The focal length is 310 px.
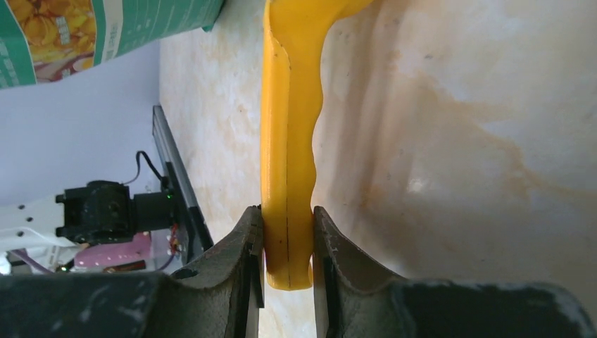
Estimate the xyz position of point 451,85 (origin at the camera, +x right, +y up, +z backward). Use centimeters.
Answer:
(5.1, 2.8, -10.0)

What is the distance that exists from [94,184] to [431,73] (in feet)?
1.57

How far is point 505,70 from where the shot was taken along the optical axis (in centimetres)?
8.7

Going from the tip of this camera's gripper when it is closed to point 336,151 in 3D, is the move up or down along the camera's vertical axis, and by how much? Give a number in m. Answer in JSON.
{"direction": "up", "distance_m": 0.030}

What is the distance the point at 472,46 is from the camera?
0.308 feet

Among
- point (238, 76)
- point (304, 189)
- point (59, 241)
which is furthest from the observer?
point (59, 241)

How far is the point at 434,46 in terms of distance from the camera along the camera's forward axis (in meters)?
0.10

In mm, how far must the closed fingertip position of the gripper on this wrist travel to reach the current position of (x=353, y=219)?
31

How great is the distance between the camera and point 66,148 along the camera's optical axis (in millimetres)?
666

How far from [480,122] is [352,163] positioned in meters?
0.06

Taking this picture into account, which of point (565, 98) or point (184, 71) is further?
point (184, 71)

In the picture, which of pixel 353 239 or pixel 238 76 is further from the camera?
pixel 238 76

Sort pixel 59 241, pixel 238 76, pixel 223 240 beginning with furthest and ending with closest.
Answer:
1. pixel 59 241
2. pixel 238 76
3. pixel 223 240

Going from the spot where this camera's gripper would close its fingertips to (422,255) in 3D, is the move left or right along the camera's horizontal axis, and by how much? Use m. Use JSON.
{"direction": "right", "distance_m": 0.051}

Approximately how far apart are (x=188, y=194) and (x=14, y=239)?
0.22 m

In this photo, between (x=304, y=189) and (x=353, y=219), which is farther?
(x=353, y=219)

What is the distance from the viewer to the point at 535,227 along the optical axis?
0.08 m

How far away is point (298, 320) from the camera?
0.20 meters

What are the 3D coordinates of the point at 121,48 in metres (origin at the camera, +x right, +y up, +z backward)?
(-0.128, 0.088, -0.217)

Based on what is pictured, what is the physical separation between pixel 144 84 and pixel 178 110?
25.9 cm

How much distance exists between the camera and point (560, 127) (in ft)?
0.25

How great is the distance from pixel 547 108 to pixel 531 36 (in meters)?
0.02

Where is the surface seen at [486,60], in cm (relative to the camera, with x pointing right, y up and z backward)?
(5.6, 3.3, -9.0)

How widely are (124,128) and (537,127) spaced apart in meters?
0.78

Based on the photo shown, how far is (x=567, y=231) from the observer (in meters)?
0.08

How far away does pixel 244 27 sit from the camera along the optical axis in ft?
0.79

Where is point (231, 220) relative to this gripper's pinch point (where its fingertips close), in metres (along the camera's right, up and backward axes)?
(-0.062, -0.028, -0.151)
